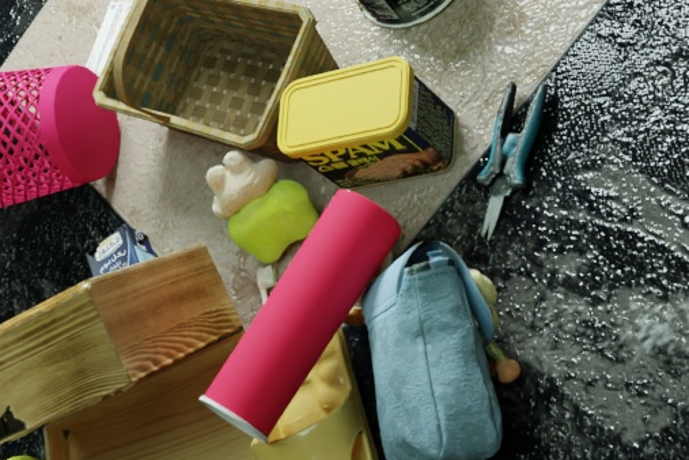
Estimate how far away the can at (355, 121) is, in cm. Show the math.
Opposite edges: (278, 121), (456, 121)
True size across the view ~ 16.5 cm
Size in pixels = 456 - 278 = 178 px
Focal length ~ 1250 px
Distance = focal length * true size / size in pixels = 1250 * 16.5 / 178 = 115.9 cm
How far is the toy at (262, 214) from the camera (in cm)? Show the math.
Opposite edges: (225, 154), (301, 240)
True size across the view ~ 11.2 cm
Size in pixels = sqrt((301 - 225)**2 + (240 - 154)**2) = 115 px
Distance = focal length * true size / size in pixels = 1250 * 11.2 / 115 = 121.7 cm
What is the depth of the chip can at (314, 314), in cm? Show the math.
Opposite edges: (376, 203), (230, 424)
True size across the view ~ 22.9 cm
Size in pixels = sqrt((376 - 230)**2 + (424 - 203)**2) = 265 px
Distance = focal length * true size / size in pixels = 1250 * 22.9 / 265 = 108.0 cm
